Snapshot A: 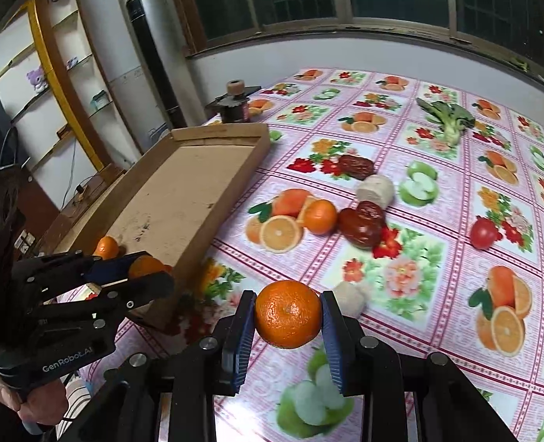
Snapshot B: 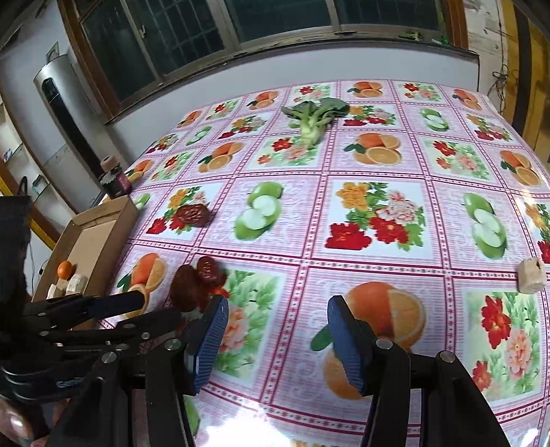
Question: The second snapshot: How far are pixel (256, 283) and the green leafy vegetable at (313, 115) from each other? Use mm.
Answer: about 284 mm

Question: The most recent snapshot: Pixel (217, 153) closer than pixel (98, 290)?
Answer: nope

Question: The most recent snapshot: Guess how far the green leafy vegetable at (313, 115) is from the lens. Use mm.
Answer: about 341 mm

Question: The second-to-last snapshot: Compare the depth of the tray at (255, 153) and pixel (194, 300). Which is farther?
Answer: the tray at (255, 153)

